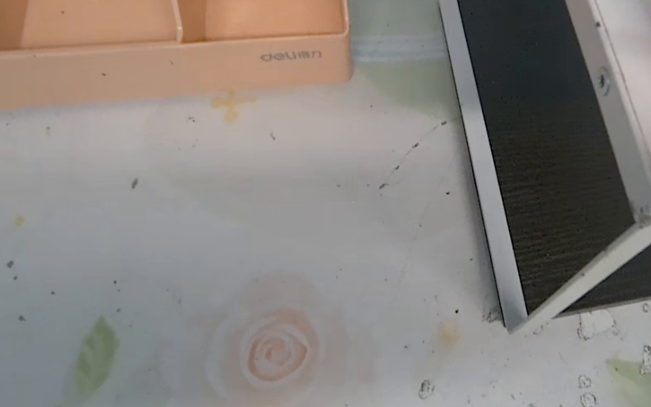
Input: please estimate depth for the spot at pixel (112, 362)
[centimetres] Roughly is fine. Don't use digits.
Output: Twenty-nine centimetres
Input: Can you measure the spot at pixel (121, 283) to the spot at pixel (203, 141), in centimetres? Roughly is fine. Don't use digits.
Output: Seven centimetres
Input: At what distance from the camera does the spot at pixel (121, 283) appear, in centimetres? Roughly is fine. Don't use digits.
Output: Thirty centimetres
